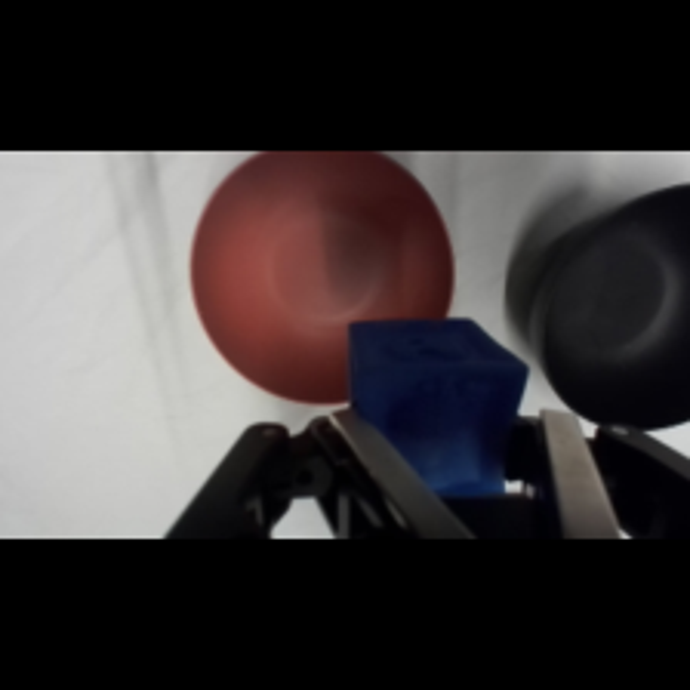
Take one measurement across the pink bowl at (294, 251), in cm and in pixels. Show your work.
True size ≈ 17.0 cm
Edges: (216, 347), (414, 181)
Size in pixels = √((414 − 216)² + (347 − 181)²) = 258 px
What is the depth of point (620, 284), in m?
0.307
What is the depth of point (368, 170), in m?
0.245
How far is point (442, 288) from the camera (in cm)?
25.5
